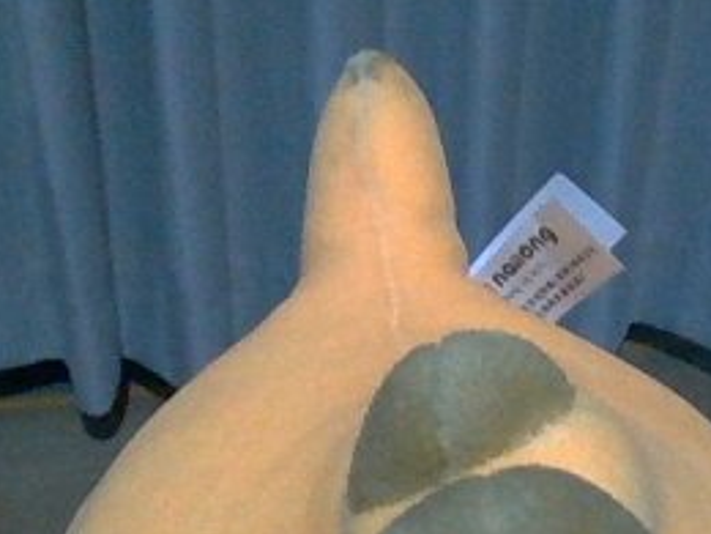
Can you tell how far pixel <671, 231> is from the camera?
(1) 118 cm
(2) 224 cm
1

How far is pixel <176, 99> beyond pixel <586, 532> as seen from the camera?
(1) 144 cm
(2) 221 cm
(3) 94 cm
3

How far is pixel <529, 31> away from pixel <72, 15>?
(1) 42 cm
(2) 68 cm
1

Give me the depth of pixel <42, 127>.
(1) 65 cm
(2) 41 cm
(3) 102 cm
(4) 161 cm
3

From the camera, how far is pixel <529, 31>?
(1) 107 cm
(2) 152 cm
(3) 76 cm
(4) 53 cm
1

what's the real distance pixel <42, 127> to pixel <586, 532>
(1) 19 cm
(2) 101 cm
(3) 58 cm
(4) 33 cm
2

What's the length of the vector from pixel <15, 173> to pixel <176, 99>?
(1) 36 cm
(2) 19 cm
2

